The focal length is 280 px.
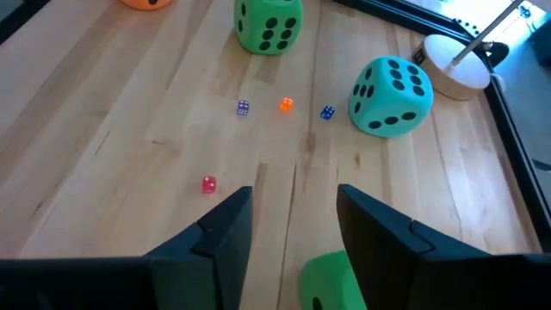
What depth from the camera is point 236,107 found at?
0.36 metres

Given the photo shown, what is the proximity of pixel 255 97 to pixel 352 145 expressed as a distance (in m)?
0.15

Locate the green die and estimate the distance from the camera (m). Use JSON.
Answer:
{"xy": [335, 282], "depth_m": 0.211}

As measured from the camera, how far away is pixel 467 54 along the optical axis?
0.50 m

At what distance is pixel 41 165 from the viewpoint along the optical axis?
0.27 metres

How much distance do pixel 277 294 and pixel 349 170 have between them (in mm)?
175

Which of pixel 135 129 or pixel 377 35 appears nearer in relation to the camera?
pixel 135 129

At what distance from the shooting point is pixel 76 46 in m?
0.34

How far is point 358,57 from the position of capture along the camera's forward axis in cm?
49.1

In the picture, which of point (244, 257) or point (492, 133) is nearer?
point (244, 257)

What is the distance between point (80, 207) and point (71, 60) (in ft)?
0.62

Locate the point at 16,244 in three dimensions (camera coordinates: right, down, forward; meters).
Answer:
(-0.213, 0.075, 0.230)

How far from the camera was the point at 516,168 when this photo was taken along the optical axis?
1.456ft

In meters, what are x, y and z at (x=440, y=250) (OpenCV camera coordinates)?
(0.036, 0.021, 0.061)

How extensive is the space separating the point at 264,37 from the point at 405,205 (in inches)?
11.59

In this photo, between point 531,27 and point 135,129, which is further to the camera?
point 531,27

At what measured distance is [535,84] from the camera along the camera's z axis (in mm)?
2531

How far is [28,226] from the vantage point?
0.782ft
